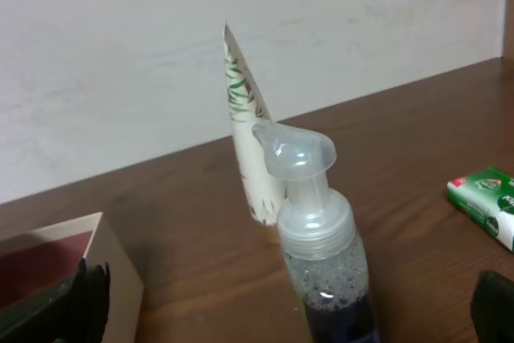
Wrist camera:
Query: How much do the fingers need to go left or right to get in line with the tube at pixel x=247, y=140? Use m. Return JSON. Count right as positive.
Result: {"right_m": -0.037}
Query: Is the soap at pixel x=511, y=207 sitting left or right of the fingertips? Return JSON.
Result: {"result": "right"}
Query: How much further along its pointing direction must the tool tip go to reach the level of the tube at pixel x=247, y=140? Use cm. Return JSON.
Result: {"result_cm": 22.5}
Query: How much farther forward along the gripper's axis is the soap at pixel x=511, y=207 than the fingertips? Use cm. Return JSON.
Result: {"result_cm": 19.3}
